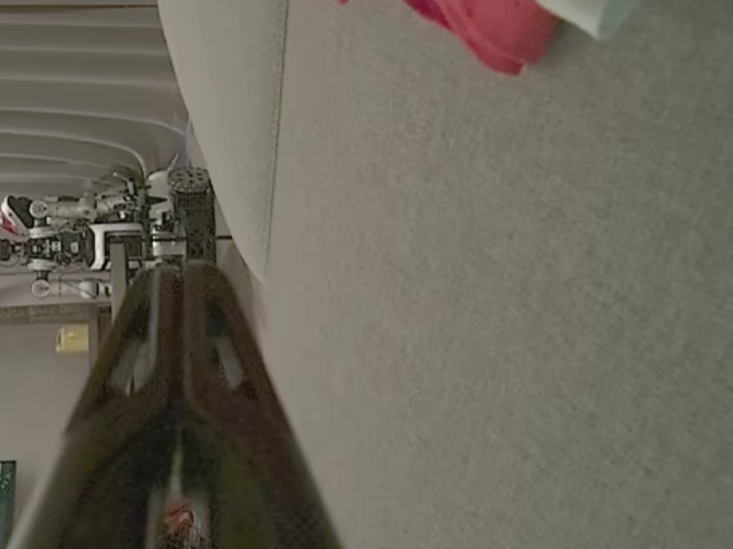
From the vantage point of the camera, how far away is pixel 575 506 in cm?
23.0

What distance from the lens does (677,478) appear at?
19.9cm

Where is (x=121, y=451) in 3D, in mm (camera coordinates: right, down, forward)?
(-23, 17, 73)

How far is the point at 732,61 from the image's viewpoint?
0.17m

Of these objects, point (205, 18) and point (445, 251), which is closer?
point (445, 251)

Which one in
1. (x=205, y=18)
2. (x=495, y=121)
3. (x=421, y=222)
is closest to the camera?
(x=495, y=121)

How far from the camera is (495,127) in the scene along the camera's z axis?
23.7cm

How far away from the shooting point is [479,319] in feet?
0.84

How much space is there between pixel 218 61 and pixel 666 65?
70.0cm

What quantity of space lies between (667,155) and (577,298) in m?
0.05

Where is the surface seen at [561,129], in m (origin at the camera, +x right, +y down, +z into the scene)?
(0.047, -0.036, 0.213)

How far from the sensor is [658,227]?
0.628ft

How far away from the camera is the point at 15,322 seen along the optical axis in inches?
146.10

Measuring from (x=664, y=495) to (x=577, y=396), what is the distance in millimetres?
31

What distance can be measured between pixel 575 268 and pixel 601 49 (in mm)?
53

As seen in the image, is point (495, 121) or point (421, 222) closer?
point (495, 121)

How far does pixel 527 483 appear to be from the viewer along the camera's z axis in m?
0.25

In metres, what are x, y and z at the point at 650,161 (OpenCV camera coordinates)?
(0.060, -0.025, 0.191)

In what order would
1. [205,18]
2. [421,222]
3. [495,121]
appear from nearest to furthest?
[495,121] < [421,222] < [205,18]

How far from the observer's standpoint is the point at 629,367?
0.21 metres

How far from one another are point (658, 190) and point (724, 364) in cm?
3.8

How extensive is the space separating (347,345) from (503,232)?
0.14 meters
